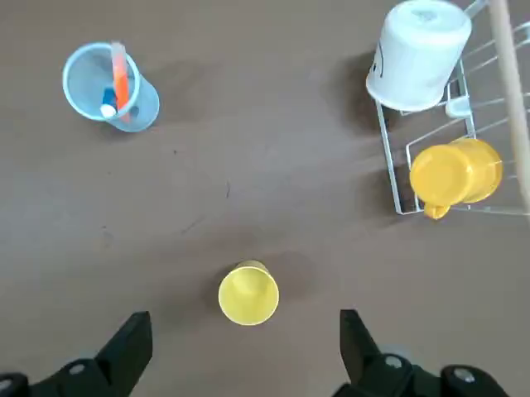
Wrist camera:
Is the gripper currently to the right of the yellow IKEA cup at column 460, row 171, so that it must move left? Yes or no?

no

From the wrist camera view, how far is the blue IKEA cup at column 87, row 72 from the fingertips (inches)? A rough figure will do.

Measured at the fingertips, my distance to the blue IKEA cup at column 87, row 72 is 15 inches.

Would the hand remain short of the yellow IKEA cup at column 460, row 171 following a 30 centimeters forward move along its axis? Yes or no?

no

